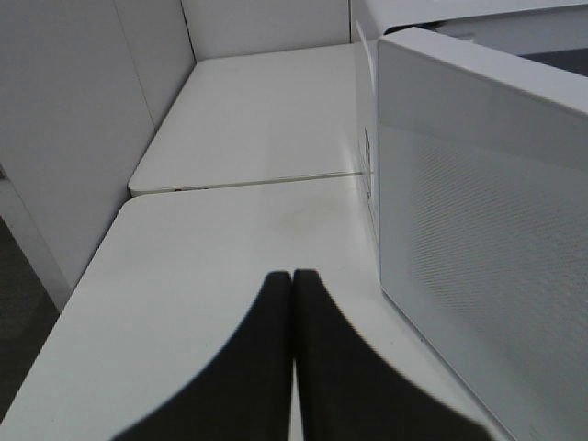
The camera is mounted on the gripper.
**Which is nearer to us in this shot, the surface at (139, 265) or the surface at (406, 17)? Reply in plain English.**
The surface at (406, 17) is closer.

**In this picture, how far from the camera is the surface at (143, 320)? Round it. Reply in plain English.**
I'd say 18in.

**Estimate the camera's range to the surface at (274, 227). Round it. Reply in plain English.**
The surface at (274, 227) sits about 22in away.

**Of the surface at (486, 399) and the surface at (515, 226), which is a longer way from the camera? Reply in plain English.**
The surface at (486, 399), I'd say.

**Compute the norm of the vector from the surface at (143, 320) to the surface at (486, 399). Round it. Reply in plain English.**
I get 13in.

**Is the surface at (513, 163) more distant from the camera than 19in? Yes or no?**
no

